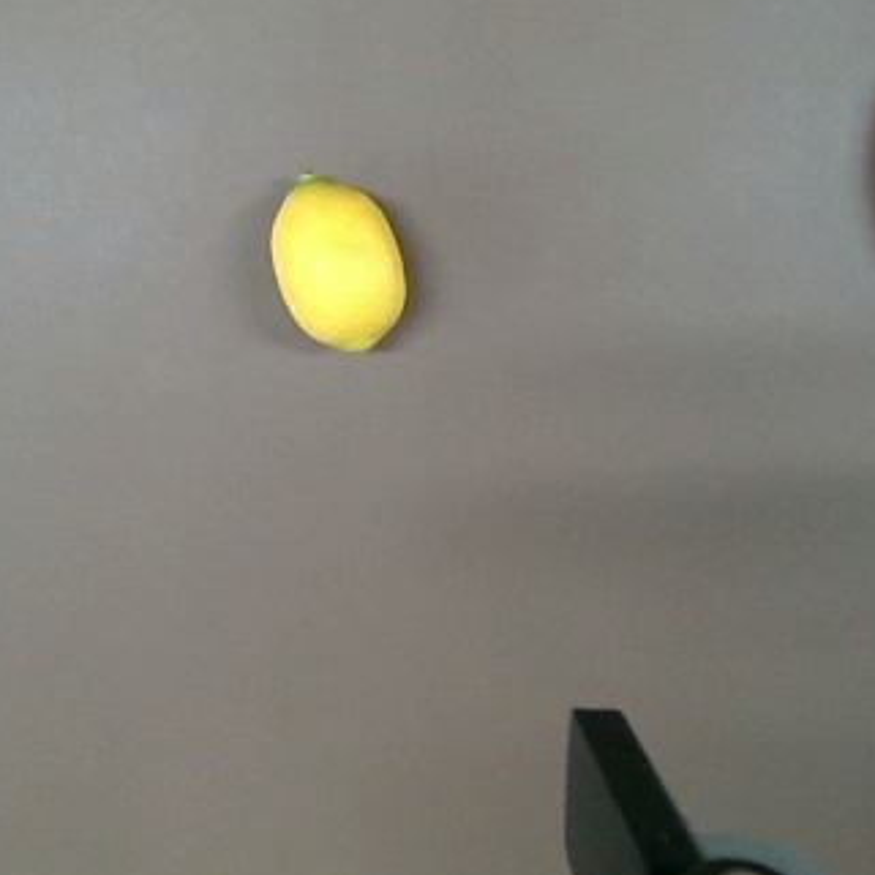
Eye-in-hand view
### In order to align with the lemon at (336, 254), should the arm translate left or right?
right

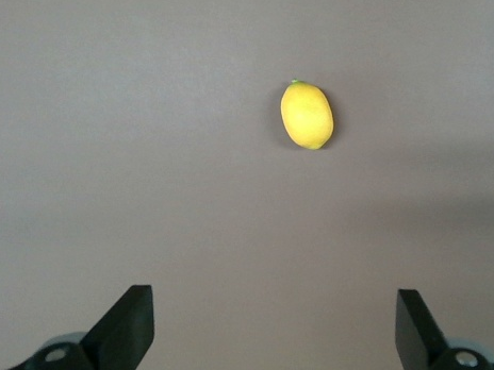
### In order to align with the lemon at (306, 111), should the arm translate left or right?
right

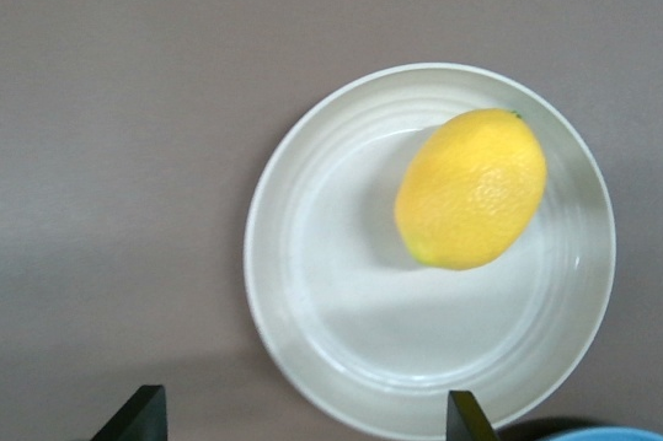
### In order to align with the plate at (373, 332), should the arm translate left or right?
right

